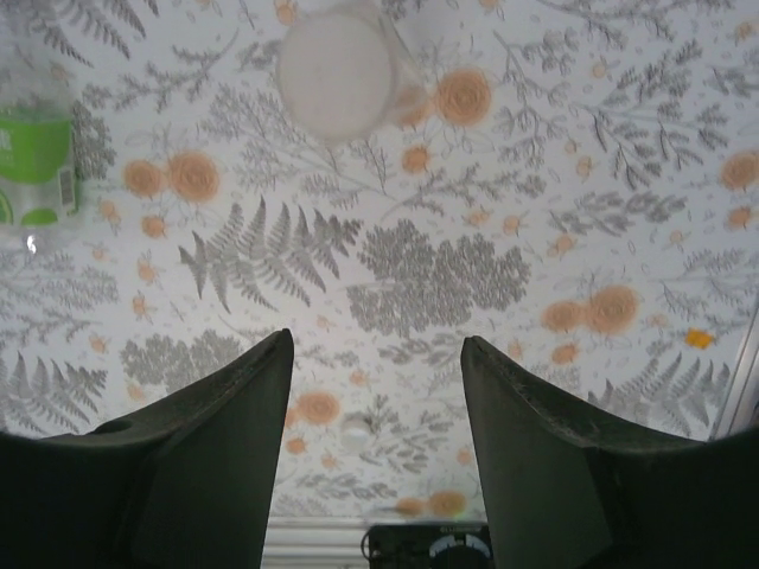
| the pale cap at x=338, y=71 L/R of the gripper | left |
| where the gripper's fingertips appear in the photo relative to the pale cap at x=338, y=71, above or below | below |
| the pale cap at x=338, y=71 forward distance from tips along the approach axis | 62 mm |
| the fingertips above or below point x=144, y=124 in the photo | below |
